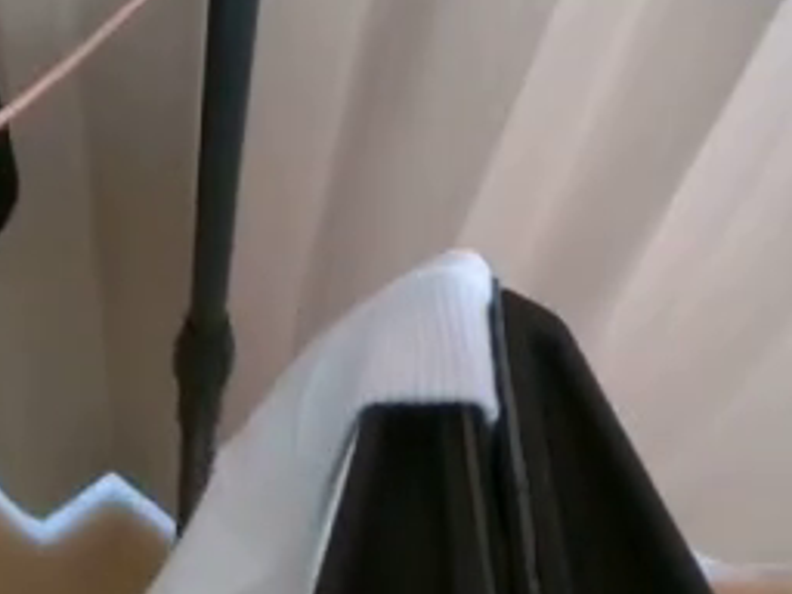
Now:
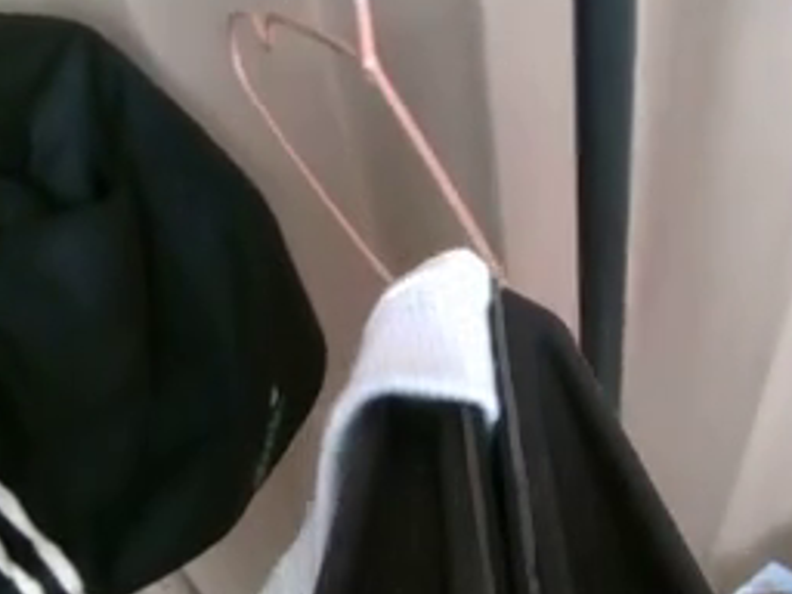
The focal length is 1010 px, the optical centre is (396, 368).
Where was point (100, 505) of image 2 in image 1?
out of view
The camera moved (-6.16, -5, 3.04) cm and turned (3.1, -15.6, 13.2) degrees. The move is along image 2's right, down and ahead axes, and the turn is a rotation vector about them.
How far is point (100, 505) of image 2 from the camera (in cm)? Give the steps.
Match in image 1: out of view, so can't triangulate
Depth ≈ 60.0 cm
